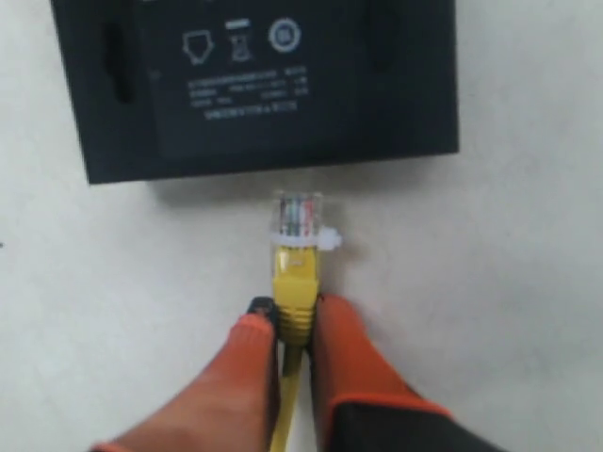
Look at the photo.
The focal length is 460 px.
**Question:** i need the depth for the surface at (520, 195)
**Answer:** 11.4 cm

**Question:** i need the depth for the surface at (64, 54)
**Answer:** 10.1 cm

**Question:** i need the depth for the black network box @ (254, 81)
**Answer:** 9.6 cm

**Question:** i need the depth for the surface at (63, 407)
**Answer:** 15.4 cm

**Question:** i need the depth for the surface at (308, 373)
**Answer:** 12.8 cm

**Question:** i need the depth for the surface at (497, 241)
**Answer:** 11.7 cm

